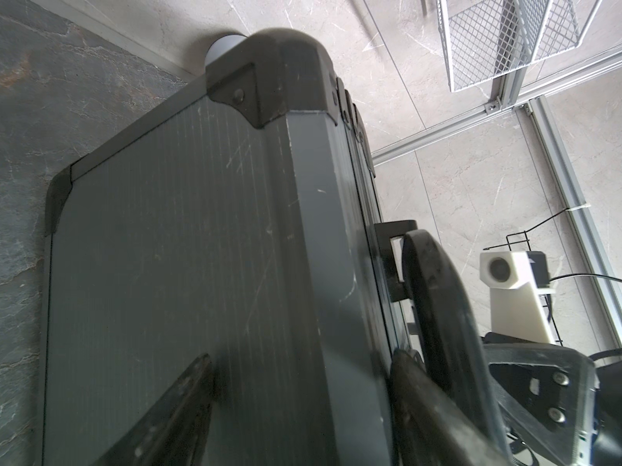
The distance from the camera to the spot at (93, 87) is 0.232 metres.
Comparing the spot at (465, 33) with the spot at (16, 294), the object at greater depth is the spot at (465, 33).
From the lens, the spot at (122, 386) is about 0.118 metres away.
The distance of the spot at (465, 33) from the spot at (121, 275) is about 0.496 metres.
